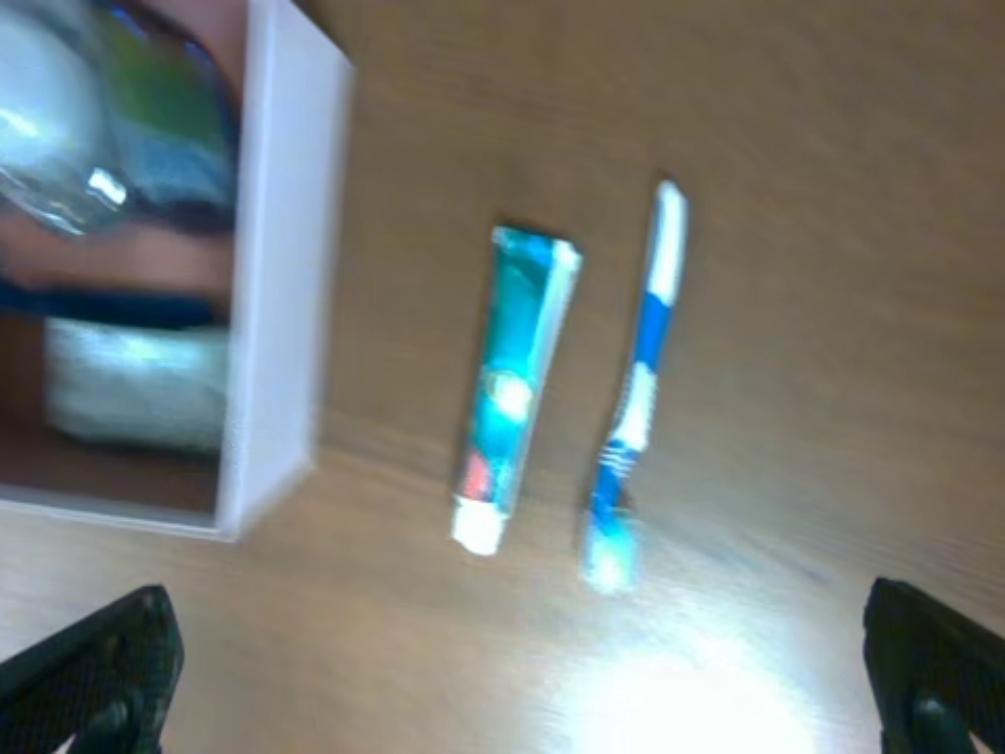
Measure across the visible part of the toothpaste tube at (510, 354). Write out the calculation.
Actual size: about 15.0 cm
Edges: (463, 545), (540, 234)
Size in the image = sqrt((540 - 463)^2 + (545 - 234)^2) = 320 px
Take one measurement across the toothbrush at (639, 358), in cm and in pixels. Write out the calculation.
Actual size: about 20.1 cm
Edges: (604, 592), (667, 180)
Size in the image = sqrt((667 - 604)^2 + (592 - 180)^2) = 417 px
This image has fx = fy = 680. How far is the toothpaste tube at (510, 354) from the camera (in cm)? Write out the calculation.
Distance from the camera = focal length * actual size / size in the image = 680 * 15.0 / 320 = 31.9 cm
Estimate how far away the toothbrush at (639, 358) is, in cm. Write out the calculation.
Distance from the camera = focal length * actual size / size in the image = 680 * 20.1 / 417 = 32.8 cm
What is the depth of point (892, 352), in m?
0.32
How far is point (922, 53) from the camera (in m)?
0.29
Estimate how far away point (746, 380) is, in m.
0.32
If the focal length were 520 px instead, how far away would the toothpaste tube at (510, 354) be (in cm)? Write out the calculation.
Distance from the camera = focal length * actual size / size in the image = 520 * 15.0 / 320 = 24.4 cm
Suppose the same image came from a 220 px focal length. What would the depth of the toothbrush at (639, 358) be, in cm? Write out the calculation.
Distance from the camera = focal length * actual size / size in the image = 220 * 20.1 / 417 = 10.6 cm
